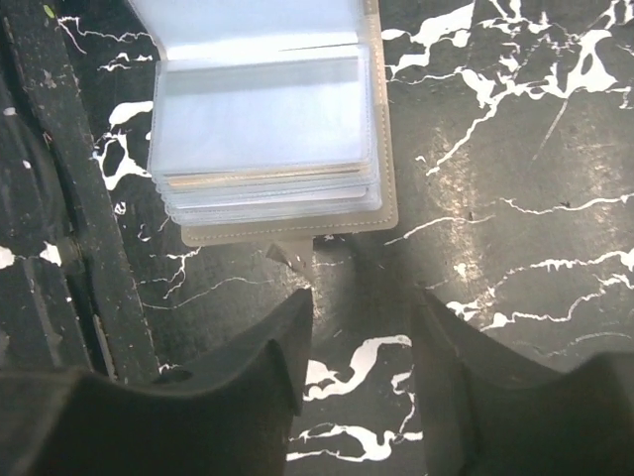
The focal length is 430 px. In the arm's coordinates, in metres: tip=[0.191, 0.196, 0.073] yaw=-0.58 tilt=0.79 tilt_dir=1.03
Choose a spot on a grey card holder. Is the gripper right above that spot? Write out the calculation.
Grey card holder: pixel (270, 168)
Going straight down, the gripper lands at: (354, 267)
Error right in the picture ~ -0.032 m
Error up in the picture ~ 0.047 m
Picture right, in the arm's axes = (cos(yaw), sin(yaw)) = (cos(-0.58), sin(-0.58)) = (0.836, -0.548)
Picture up, in the arm's axes = (-sin(yaw), cos(yaw)) = (0.548, 0.836)
Move = error right * picture right + error up * picture up = -0.032 * (0.836, -0.548) + 0.047 * (0.548, 0.836) = (-0.001, 0.057) m
Target = tip + move = (0.191, 0.196) + (-0.001, 0.057) = (0.190, 0.253) m
Distance to move = sqrt((-0.001)**2 + 0.057**2) = 0.057 m
Lined up (within 0.02 m)? 0.057 >= 0.02, so no
